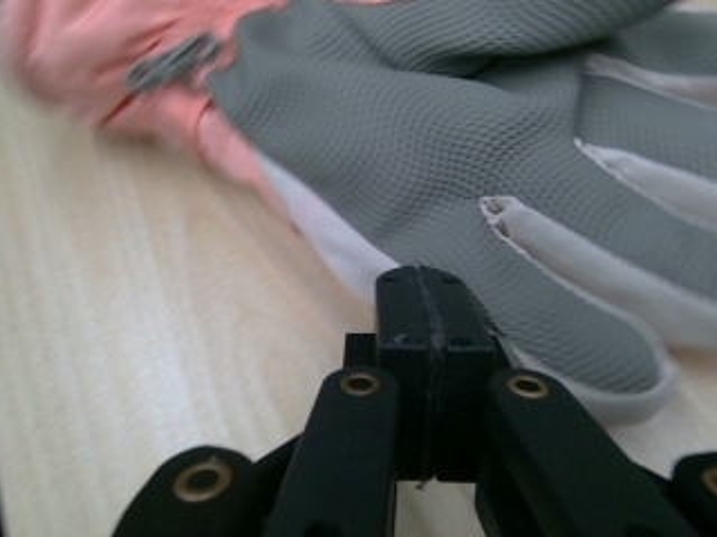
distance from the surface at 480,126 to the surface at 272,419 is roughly 8.2 cm
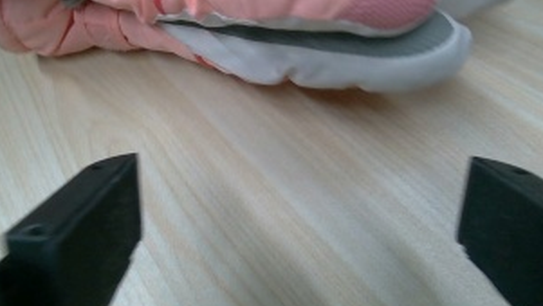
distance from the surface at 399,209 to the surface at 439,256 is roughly 1.8 cm
